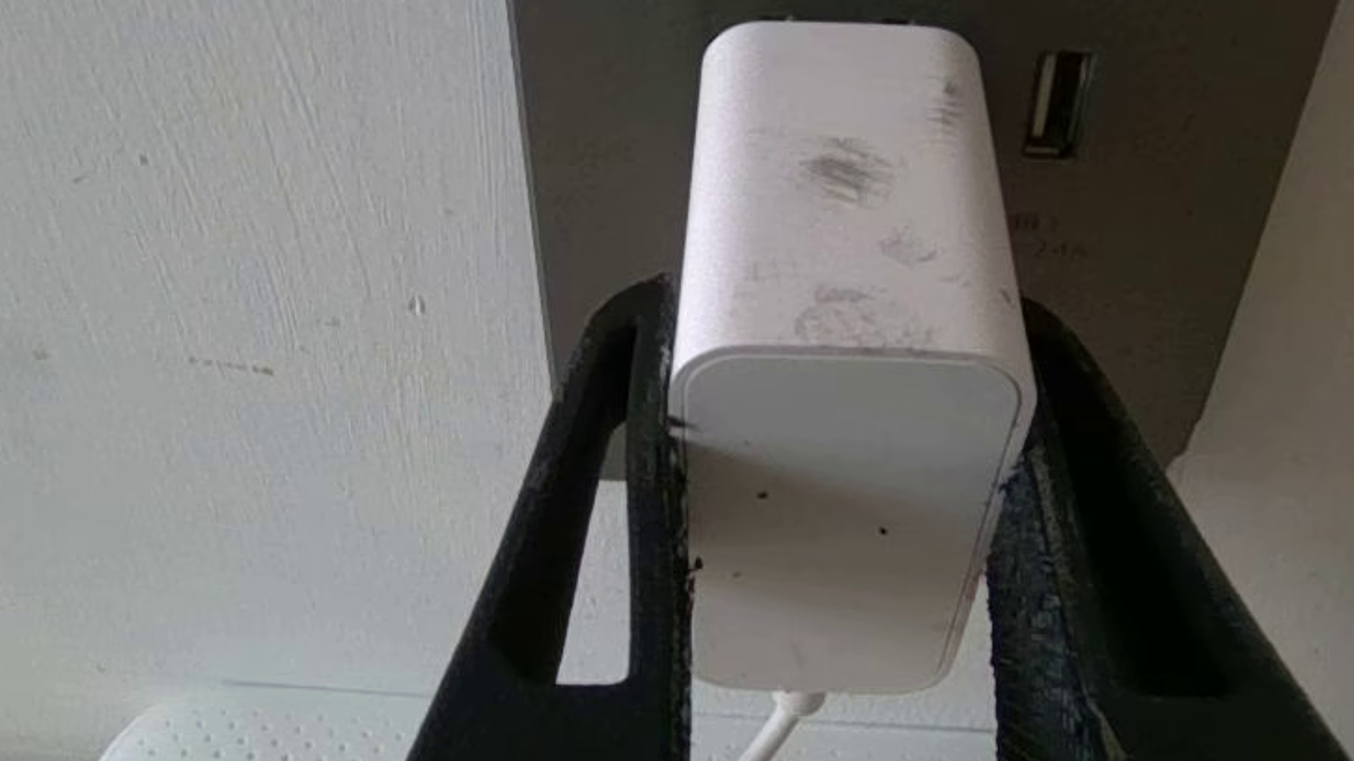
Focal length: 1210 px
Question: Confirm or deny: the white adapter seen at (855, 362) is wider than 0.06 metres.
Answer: no

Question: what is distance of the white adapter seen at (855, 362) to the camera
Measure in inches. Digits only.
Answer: 3.9

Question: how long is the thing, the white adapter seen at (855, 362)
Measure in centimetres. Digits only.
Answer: 7.2

